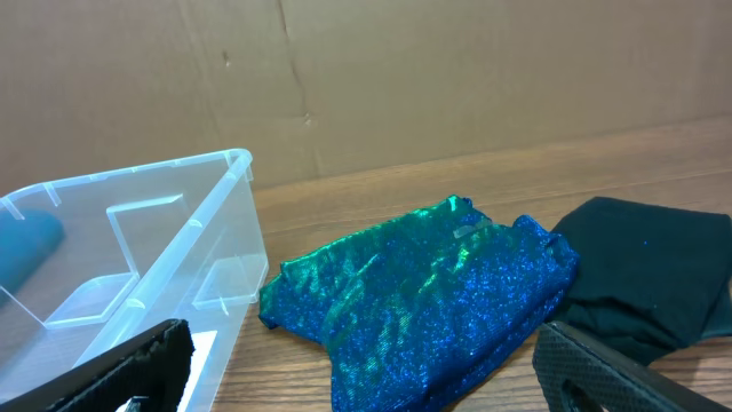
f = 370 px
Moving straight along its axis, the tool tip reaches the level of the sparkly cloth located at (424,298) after 14.8cm.
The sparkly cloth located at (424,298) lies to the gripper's right.
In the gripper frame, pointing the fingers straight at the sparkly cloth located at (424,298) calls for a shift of 4.5cm right and 10.4cm down.
